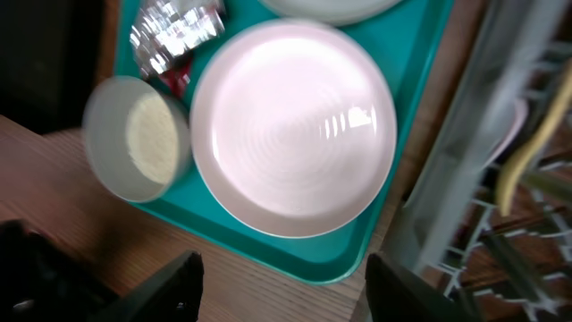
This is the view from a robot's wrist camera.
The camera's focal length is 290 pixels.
1. The small white bowl at (116, 95) sits toward which compass direction, west or east, if this photo was taken with the camera level and looking north?
west
2. Cutting the print down the middle and keeping only the left piece, would you still have most of the small white bowl at (116, 95)?
yes
3. Scanning this image right to left, as in Arabic, would you reach the foil wrapper before or after the centre?
after
4. If this image were displayed normally, would the foil wrapper show up on the left or right half?
left
